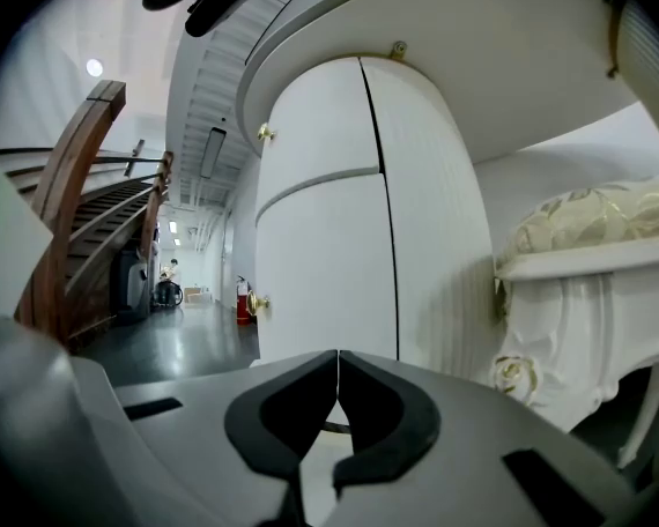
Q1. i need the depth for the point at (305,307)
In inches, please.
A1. 6.0 in

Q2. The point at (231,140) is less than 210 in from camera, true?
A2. yes

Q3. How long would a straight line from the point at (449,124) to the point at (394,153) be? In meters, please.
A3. 0.138 m

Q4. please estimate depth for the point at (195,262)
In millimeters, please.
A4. 3662 mm

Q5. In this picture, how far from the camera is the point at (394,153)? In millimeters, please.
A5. 137 mm

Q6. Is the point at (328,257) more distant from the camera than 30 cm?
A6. no

